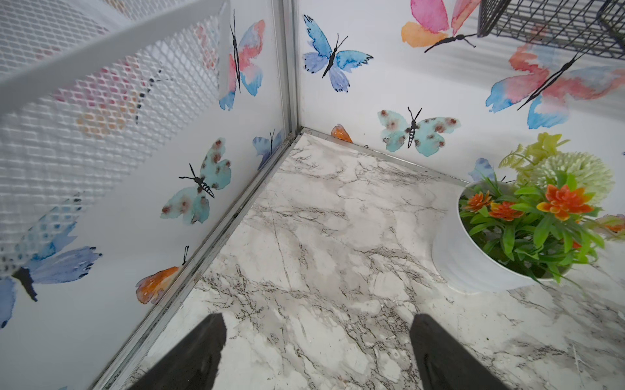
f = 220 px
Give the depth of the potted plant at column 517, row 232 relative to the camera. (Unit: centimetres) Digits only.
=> 22.9
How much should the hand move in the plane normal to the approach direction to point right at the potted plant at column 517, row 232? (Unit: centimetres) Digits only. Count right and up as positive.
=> [21.2, -4.4]
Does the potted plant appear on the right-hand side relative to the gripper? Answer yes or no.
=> yes
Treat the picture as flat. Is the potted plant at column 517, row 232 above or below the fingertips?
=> above
